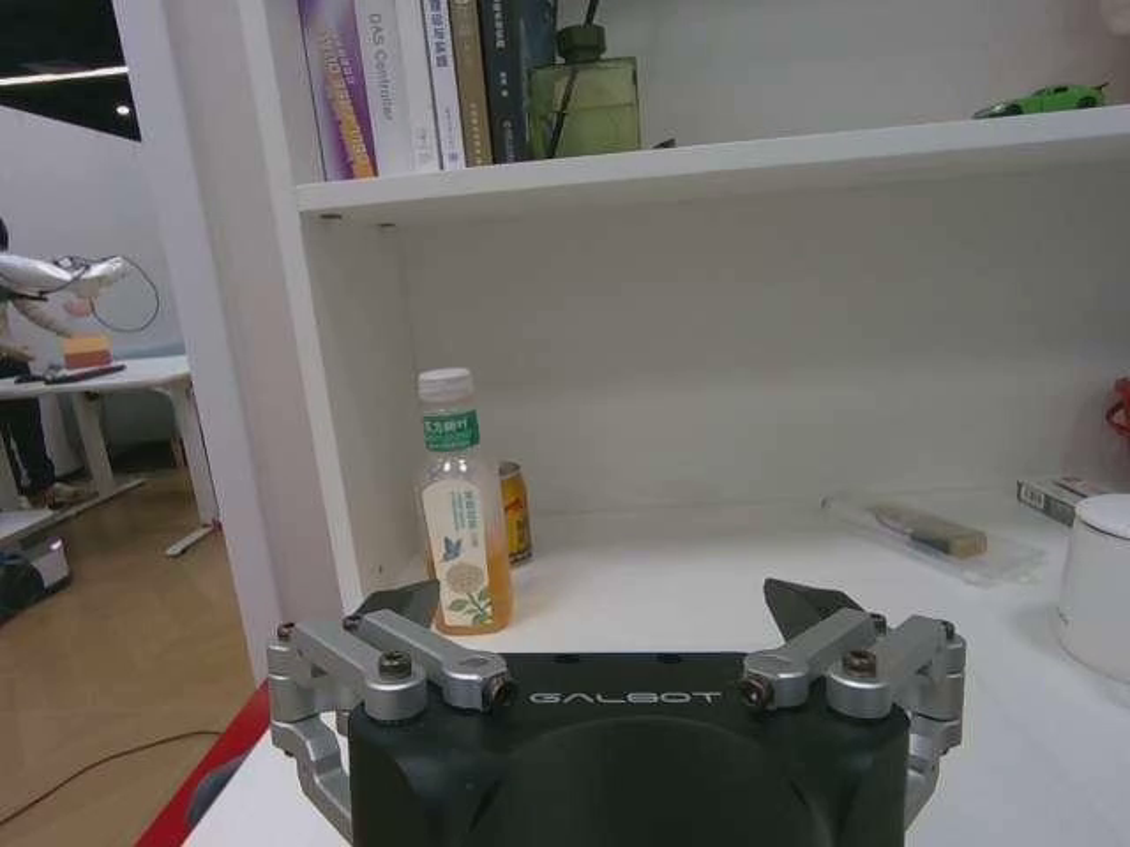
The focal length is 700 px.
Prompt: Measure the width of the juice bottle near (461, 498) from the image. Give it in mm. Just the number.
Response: 59

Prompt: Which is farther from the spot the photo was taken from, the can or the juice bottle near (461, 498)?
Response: can

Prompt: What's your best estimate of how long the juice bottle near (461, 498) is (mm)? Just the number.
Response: 202

